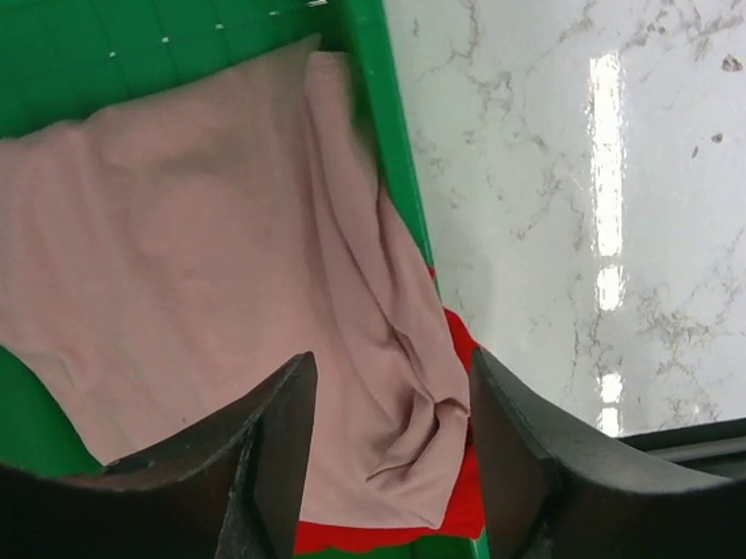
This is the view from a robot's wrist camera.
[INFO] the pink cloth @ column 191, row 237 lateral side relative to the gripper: Left.
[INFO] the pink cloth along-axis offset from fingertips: 0.081 metres.
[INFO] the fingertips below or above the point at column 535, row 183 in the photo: Below.
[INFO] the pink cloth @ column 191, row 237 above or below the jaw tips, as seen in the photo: Above.
